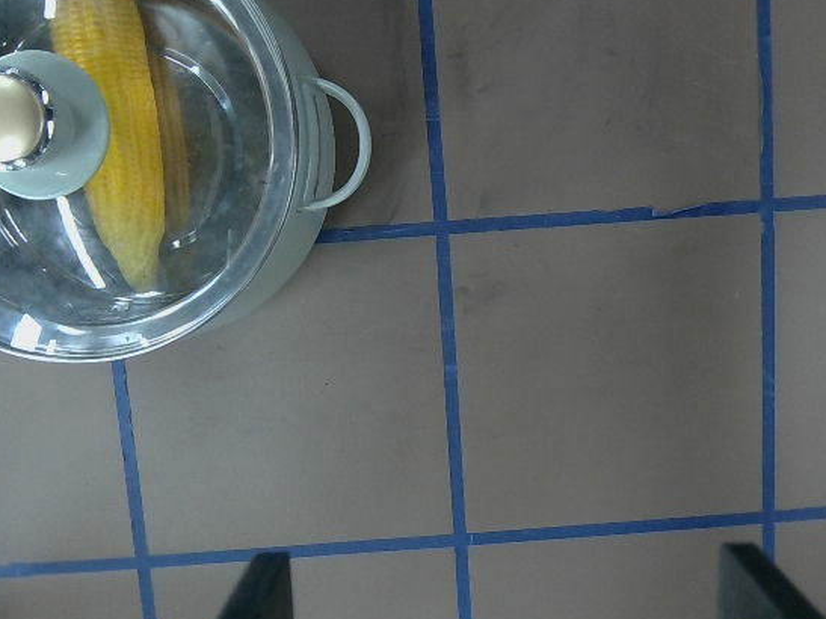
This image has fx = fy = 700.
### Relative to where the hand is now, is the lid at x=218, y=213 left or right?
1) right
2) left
2) left

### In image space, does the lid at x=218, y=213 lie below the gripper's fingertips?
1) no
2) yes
1) no

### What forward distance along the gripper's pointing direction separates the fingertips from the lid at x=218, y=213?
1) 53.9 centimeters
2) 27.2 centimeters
2) 27.2 centimeters

